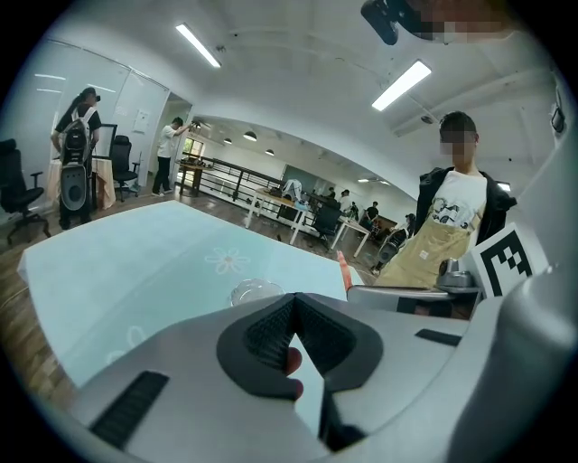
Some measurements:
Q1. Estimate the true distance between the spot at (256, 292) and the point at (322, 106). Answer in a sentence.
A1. The distance is about 3.42 m.

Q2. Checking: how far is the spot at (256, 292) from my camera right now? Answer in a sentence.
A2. The spot at (256, 292) sits about 0.36 m away.

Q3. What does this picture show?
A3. A fisheye view over a gripper with black jaws shows a table with a pale blue cover in a large room where several people are standing or sitting.

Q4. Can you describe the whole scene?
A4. A gripper with black jaws reaches over a table covered with a pale blue cloth decorated with flowers, and a clear, shiny object sits on it. A person in a dark jacket, white printed shirt and tan overalls stands to the right, near a black and white square marker. Behind them is a big room with a wooden floor, bright ceiling lights, desks, office chairs and several other people.

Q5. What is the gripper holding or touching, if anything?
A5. A small red object, partly hidden between its jaws.

